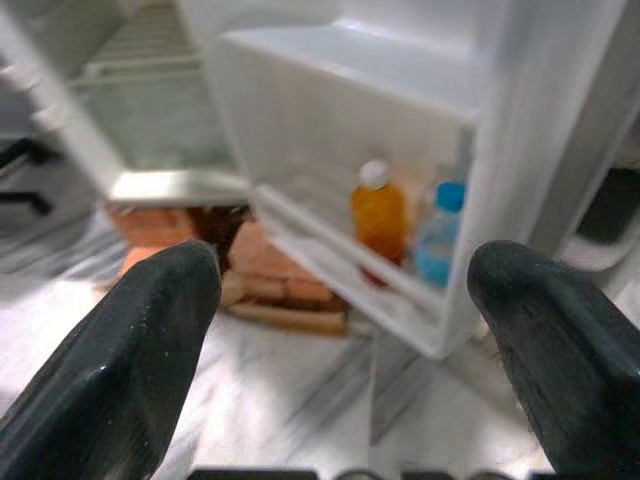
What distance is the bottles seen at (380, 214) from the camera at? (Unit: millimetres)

About 473 millimetres from the camera.

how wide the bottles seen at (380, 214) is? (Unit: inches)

Somewhere near 2 inches.

